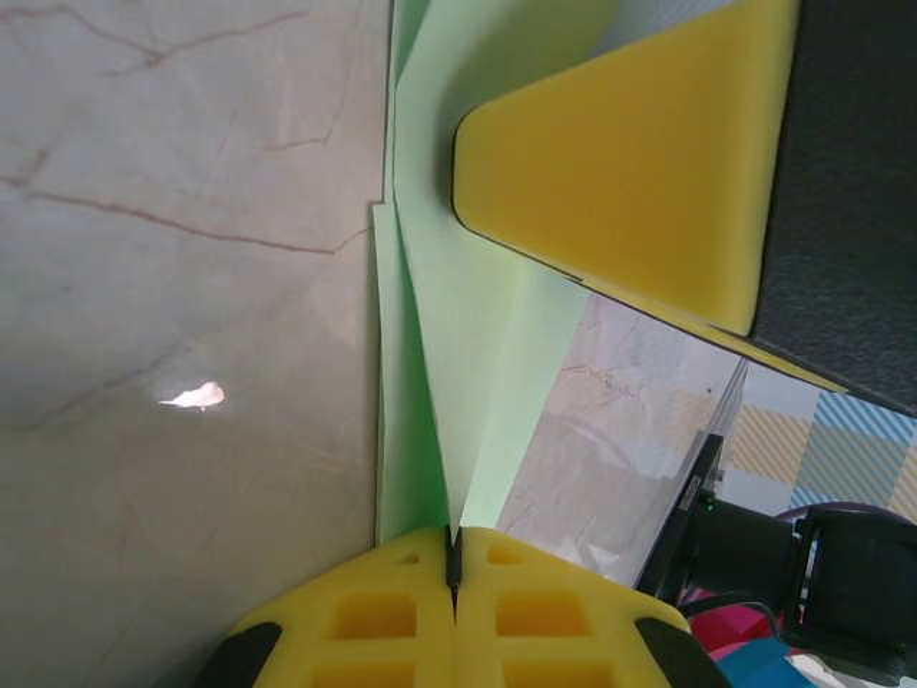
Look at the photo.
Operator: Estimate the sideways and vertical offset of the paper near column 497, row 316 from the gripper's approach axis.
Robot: Right 0.3 inches, then up 1.3 inches.
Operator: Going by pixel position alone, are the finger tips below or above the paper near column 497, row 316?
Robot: Below.
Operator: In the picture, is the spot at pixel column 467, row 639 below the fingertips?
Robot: Yes.
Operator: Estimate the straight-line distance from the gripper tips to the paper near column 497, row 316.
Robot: About 1.7 inches.
